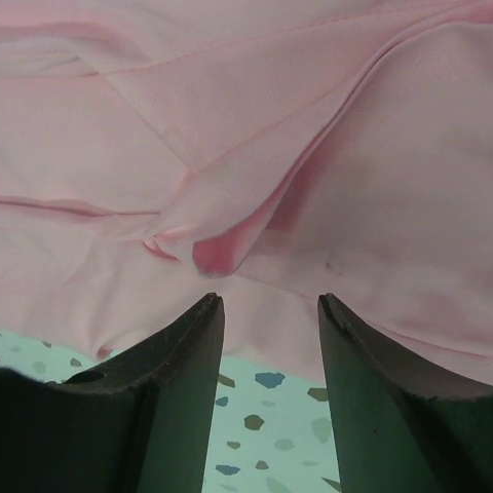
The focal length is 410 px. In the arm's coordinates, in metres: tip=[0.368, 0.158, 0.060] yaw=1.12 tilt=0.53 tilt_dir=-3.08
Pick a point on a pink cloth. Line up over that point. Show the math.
Pink cloth: pixel (145, 154)
Where the gripper would land: (294, 257)
Gap right in the picture ≈ -0.071 m
Gap up in the picture ≈ 0.043 m
Picture right, in the arm's axes = (cos(yaw), sin(yaw)) = (cos(1.12), sin(1.12)) = (0.436, 0.900)
Picture up, in the arm's axes = (-sin(yaw), cos(yaw)) = (-0.900, 0.436)
Move = gap right × picture right + gap up × picture up = -0.071 × (0.436, 0.900) + 0.043 × (-0.900, 0.436) = (-0.070, -0.045) m
Goal = tip + move = (0.368, 0.158) + (-0.070, -0.045) = (0.298, 0.113) m
Distance to move = √((-0.070)² + (-0.045)²) = 0.083 m
Lined up already (within 0.02 m)? 0.083 ≥ 0.02, so no
